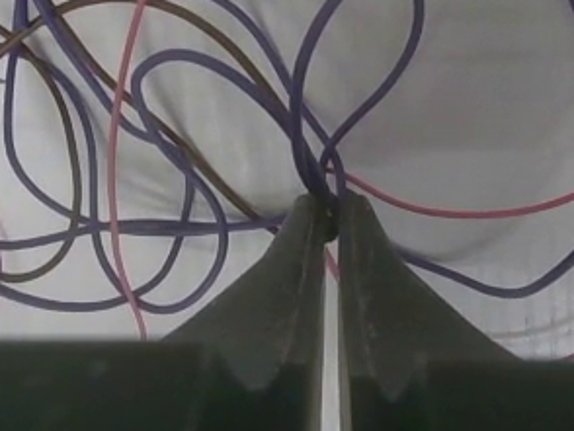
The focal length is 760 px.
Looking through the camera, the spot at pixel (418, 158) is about 16 centimeters away.
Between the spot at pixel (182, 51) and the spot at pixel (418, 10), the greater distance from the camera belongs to the spot at pixel (182, 51).
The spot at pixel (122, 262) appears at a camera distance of 20 centimeters.
